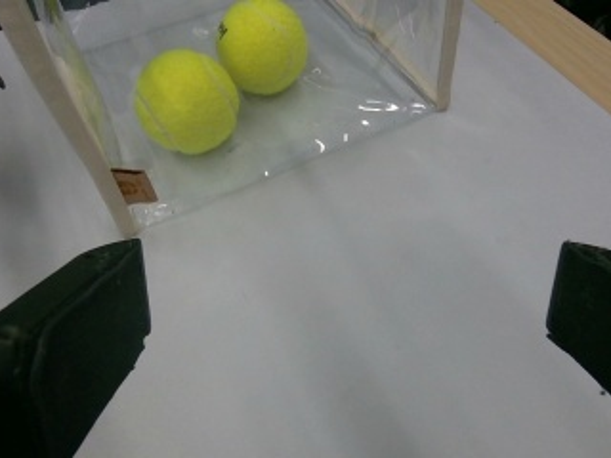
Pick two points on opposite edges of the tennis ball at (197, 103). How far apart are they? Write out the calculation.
Physical size ≈ 6.0 cm
Edges: (137, 93), (236, 110)
Size in the image = √((236 - 137)² + (110 - 93)²) = 100 px
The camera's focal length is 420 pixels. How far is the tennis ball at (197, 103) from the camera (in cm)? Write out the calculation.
Depth = focal length × physical size / size in the image = 420 × 6.0 / 100 = 25.2 cm
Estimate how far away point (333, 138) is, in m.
0.302
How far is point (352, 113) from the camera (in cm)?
31.5
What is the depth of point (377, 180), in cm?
28.3
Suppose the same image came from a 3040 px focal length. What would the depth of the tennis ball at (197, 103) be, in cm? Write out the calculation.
Depth = focal length × physical size / size in the image = 3040 × 6.0 / 100 = 182.4 cm
